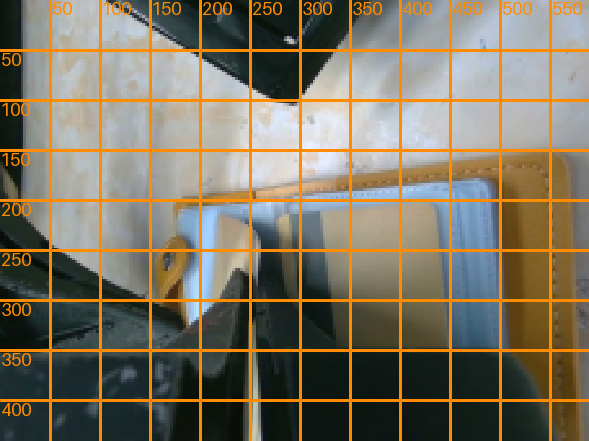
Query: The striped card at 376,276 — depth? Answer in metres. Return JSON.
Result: {"answer_m": 0.121}
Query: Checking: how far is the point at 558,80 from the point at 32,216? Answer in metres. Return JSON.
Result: {"answer_m": 0.433}
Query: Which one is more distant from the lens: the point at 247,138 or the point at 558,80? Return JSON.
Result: {"answer": "point at 247,138"}
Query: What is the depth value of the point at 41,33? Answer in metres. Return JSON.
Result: {"answer_m": 0.317}
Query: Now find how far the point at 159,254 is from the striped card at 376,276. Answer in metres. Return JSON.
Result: {"answer_m": 0.120}
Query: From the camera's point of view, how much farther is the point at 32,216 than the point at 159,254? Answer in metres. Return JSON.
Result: {"answer_m": 0.183}
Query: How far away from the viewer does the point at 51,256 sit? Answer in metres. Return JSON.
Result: {"answer_m": 0.184}
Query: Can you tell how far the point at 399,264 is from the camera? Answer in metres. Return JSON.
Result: {"answer_m": 0.115}
